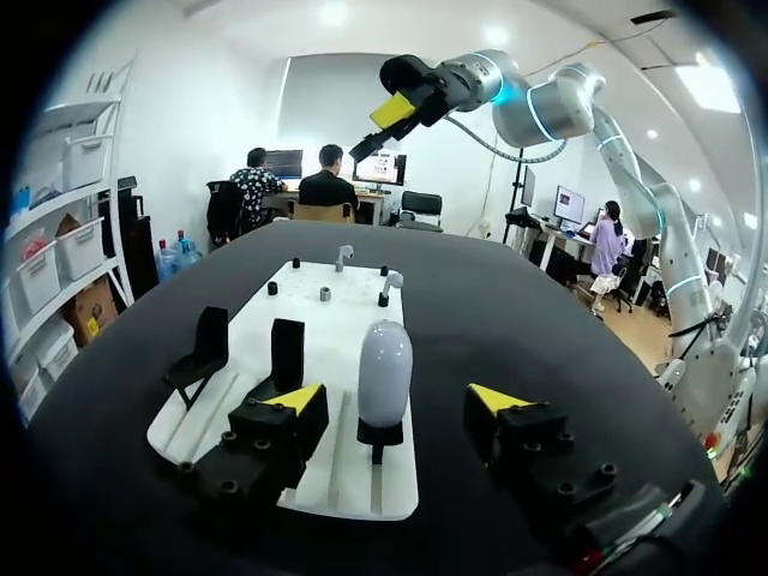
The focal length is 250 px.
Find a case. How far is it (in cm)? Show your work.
Position in the image: (385, 371)
Edges: (357, 391), (408, 394)
Span in pixels = √((408 − 357)² + (394 − 391)²) = 51 px
Physical span ≈ 2.2 cm
Distance from the camera = focal length × physical span / span in pixels = 250 × 2.2 / 51 = 10.8 cm
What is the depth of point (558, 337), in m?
0.253
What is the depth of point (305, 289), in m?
0.272
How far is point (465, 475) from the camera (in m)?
0.109
